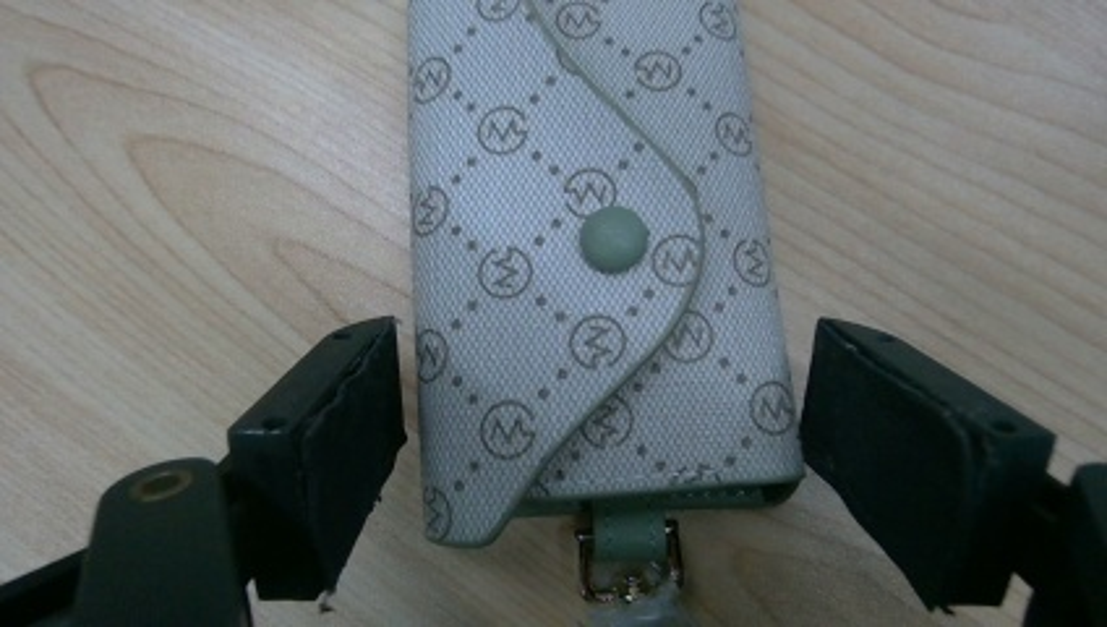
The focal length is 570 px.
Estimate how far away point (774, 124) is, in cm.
12.1
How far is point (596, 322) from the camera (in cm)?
8.7
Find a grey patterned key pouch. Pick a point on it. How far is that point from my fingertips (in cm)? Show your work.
Where the fingertips would meet: at (597, 346), depth ≈ 11.2 cm
Grey patterned key pouch: at (593, 262), depth ≈ 8.8 cm
Ahead = object depth − fingertip depth = 8.8 − 11.2 = -2.4 cm
Right of the fingertips ≈ -0.2 cm
Down from the fingertips ≈ -1.4 cm
Distance = √(ahead² + right² + down²) = √((-2.4)² + (-0.2)² + (-1.4)²) = 2.8 cm
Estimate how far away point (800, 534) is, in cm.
10.7
